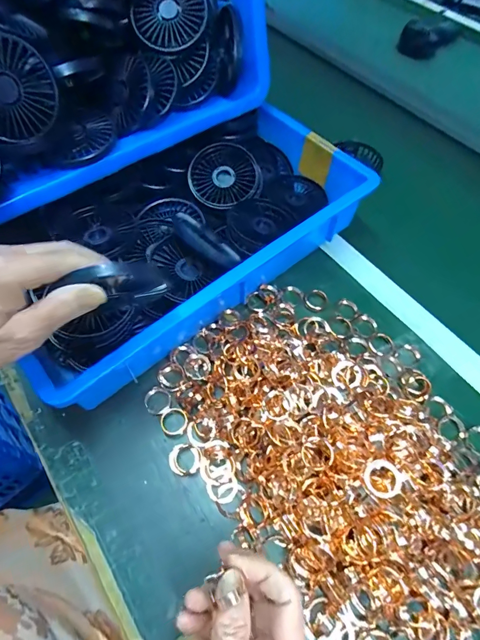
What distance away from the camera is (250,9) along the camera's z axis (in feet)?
1.37

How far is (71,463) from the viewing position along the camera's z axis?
0.35 meters

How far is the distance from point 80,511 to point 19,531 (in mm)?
103

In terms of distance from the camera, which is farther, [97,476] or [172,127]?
[172,127]

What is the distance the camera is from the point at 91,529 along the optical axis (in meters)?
0.33

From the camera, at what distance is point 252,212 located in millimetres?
450

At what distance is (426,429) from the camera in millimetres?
353

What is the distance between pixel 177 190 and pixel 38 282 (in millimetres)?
271

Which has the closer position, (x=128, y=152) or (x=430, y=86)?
(x=128, y=152)

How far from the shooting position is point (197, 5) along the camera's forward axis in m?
0.44

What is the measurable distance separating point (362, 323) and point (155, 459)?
27.2cm

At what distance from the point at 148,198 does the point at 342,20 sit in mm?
753

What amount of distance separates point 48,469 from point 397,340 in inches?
15.22

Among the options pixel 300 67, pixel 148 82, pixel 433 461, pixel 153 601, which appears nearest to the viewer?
pixel 153 601

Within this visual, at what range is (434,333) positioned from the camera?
44.8cm

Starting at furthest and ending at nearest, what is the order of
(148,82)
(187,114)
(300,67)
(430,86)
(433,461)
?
1. (430,86)
2. (300,67)
3. (187,114)
4. (148,82)
5. (433,461)

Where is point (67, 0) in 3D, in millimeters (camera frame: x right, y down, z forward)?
(-174, -321, 374)

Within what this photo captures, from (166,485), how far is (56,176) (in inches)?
13.13

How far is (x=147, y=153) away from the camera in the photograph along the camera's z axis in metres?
0.43

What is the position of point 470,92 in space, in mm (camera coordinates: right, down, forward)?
(507, -499, 815)

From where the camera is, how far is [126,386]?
1.282ft

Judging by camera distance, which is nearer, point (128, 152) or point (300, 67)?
point (128, 152)

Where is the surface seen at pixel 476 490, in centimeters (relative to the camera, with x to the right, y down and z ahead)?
(21.1, 15.2, 33.2)
